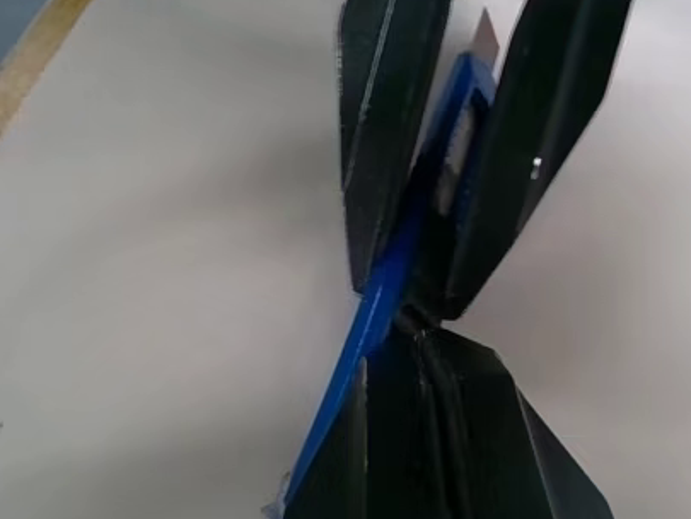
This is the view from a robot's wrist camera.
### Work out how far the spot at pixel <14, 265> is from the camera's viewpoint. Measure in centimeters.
~11.3 cm

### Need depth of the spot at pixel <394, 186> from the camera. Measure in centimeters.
~9.7 cm

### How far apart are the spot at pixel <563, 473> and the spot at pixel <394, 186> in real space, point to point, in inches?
~1.9 in

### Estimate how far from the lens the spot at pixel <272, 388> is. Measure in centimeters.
~10.8 cm

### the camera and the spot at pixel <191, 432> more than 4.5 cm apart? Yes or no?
yes

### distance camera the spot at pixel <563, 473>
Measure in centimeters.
~6.5 cm

